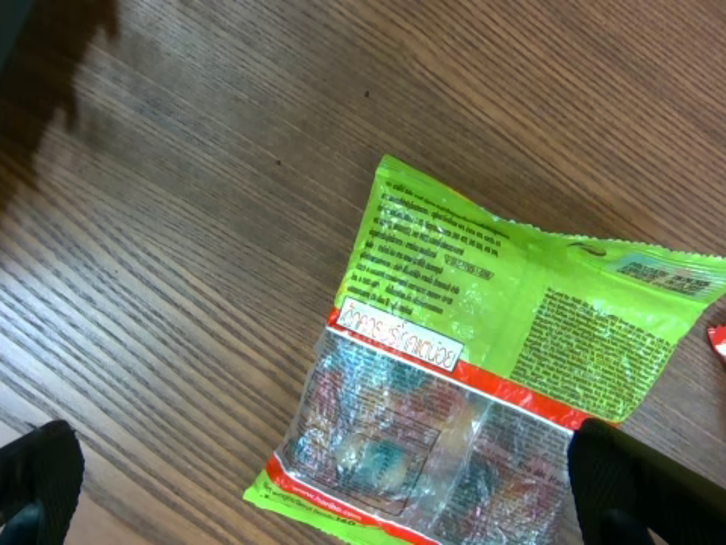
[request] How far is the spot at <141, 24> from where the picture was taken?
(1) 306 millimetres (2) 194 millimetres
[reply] (2) 194 millimetres
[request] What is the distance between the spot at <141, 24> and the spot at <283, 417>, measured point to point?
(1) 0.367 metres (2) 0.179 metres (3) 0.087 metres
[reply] (2) 0.179 metres
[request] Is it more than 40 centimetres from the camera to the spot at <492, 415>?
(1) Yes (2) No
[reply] (2) No
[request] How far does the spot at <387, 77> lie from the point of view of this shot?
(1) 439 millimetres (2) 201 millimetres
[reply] (2) 201 millimetres
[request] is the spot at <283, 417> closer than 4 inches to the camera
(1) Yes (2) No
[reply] (2) No
